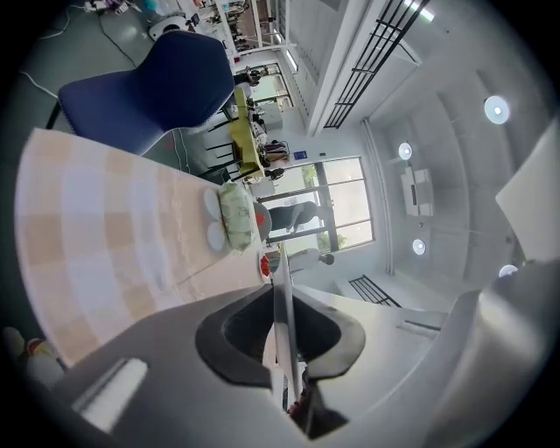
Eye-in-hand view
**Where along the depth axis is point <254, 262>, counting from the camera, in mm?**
Roughly 486 mm.

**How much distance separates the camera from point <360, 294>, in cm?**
Roughly 370.4 cm.

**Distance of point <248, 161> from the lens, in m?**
Depth: 1.347 m.

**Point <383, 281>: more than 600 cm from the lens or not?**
No.

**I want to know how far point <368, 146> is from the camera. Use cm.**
It's about 390.6 cm away.

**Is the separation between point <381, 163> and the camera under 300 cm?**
No.

